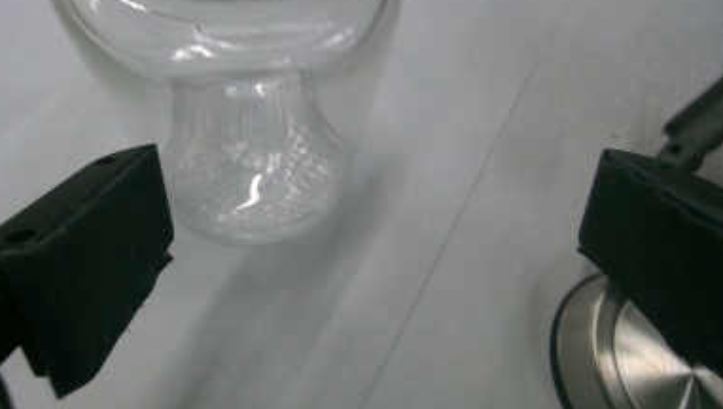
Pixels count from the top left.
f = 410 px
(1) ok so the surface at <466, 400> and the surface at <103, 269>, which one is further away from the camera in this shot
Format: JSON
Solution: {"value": "surface at <466, 400>"}
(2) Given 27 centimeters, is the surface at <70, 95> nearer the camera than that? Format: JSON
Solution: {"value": true}
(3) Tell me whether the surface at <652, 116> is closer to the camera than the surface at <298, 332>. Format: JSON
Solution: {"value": false}
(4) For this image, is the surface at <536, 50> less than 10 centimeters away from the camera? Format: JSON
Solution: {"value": false}
